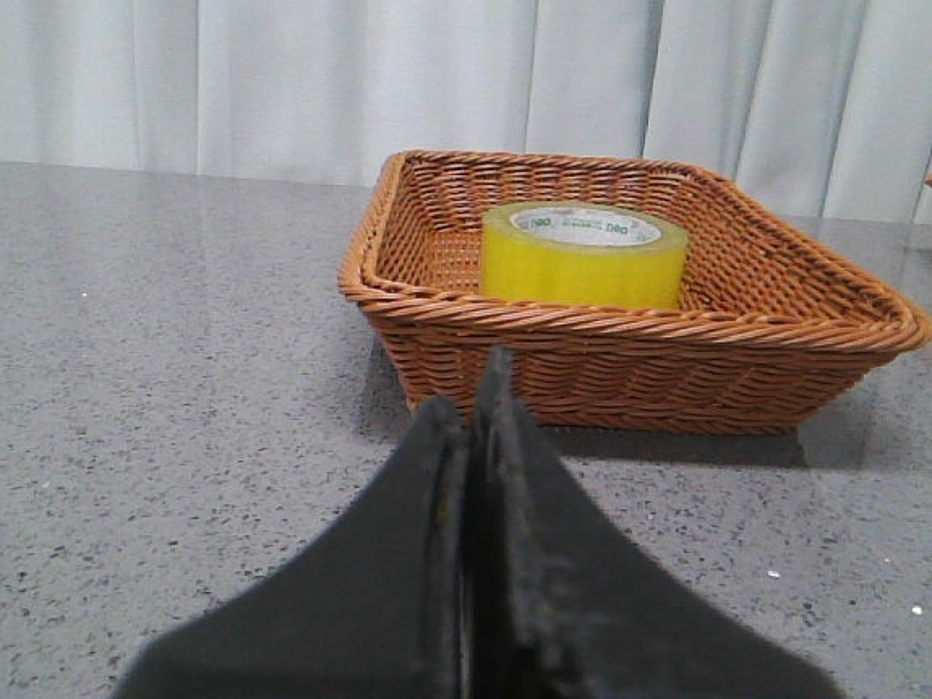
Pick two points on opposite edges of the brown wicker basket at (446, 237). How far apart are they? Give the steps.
Actual span ≈ 23.8 cm
Edge pixels: (340, 276), (922, 312)
Span in pixels = √((922 - 340)² + (312 - 276)²) = 583 px
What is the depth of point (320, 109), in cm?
76.3
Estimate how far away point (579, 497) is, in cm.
8.7
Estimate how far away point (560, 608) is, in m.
0.065
